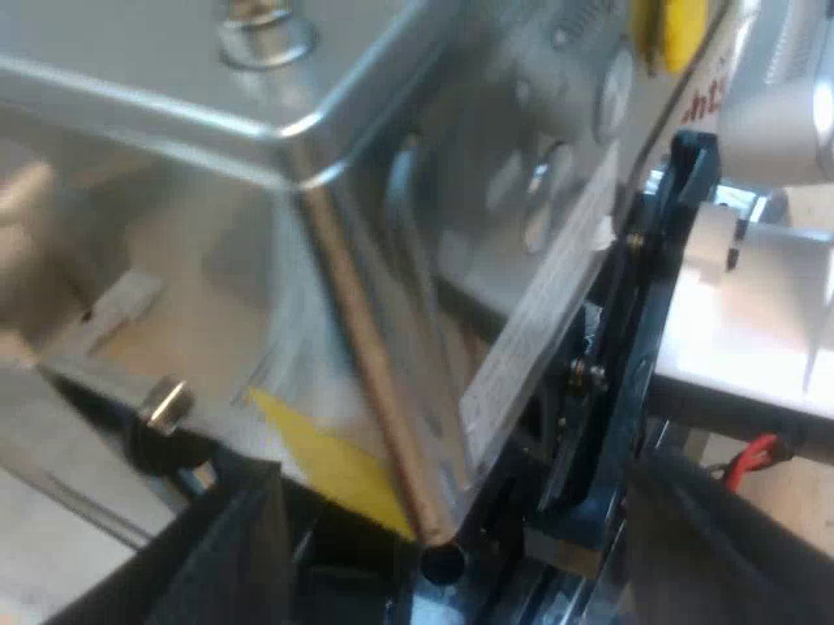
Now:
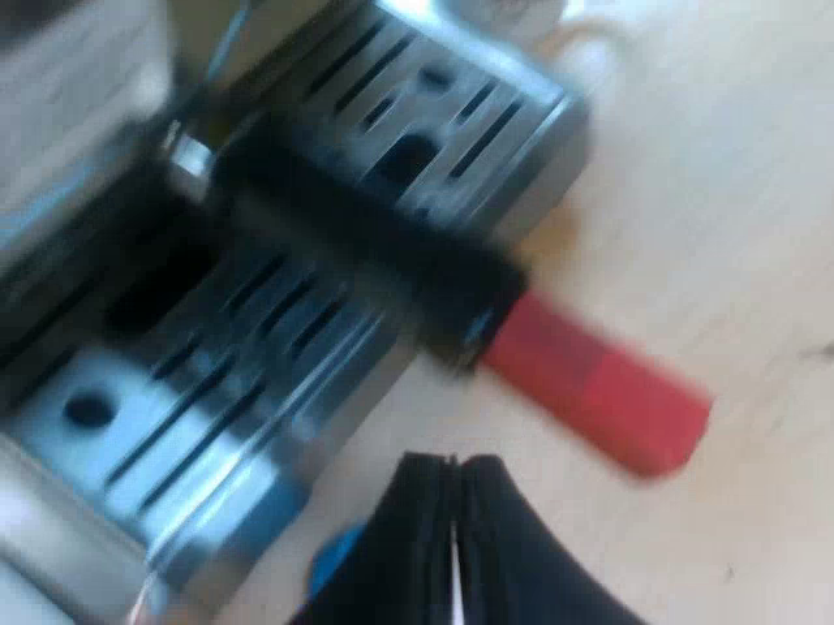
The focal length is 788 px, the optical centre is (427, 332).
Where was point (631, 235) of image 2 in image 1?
out of view
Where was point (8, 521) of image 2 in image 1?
out of view
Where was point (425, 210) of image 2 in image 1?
hidden
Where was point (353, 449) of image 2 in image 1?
hidden
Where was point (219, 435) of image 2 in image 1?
hidden
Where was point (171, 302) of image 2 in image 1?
hidden
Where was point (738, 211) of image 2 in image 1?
out of view
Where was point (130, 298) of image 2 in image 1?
hidden
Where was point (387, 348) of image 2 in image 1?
[686, 442]
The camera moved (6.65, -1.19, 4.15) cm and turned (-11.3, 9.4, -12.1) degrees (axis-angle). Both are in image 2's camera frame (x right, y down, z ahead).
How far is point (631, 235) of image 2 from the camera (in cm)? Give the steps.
Match in image 1: out of view, so can't triangulate
Estimated depth ≈ 42.5 cm
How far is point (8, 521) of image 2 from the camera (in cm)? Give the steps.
Match in image 1: out of view, so can't triangulate
Estimated depth ≈ 27.8 cm
